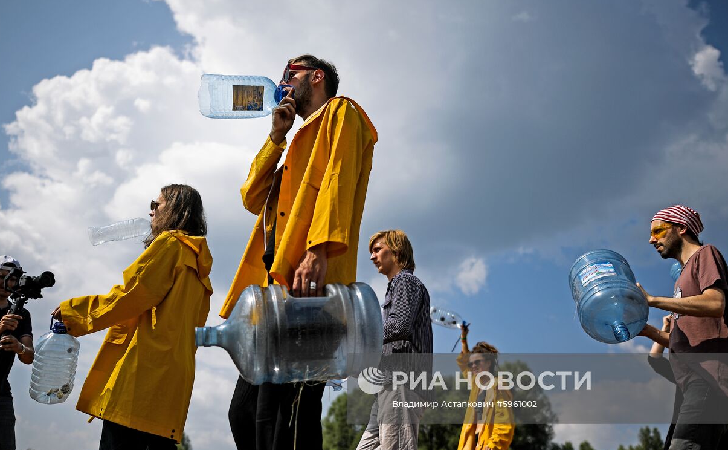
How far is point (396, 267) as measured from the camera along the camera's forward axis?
5.49m

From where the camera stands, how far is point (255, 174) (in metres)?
3.56

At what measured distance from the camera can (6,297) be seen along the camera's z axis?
19.1 feet

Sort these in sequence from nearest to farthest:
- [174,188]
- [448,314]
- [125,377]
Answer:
[125,377] → [174,188] → [448,314]

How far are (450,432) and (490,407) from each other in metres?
39.8

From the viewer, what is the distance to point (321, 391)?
9.45ft

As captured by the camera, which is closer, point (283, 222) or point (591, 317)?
point (283, 222)

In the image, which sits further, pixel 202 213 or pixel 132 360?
pixel 202 213

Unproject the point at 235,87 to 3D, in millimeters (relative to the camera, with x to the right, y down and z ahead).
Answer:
(-865, -923, 4308)

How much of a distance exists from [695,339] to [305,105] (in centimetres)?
289

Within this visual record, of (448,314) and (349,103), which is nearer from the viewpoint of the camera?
(349,103)

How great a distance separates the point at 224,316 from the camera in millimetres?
3453

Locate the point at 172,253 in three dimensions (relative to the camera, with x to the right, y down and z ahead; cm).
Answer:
(-117, 17, 389)

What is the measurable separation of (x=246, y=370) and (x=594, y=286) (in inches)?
120

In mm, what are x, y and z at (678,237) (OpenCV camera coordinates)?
(2237, 88, 4656)

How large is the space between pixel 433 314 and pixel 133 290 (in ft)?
31.4

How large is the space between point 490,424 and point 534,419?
45476mm

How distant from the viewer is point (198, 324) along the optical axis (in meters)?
4.13

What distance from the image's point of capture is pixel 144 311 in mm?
3772

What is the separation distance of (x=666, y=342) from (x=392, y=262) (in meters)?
2.19

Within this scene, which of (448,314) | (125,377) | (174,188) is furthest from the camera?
(448,314)

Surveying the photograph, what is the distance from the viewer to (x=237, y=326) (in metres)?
2.75

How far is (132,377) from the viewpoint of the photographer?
354cm
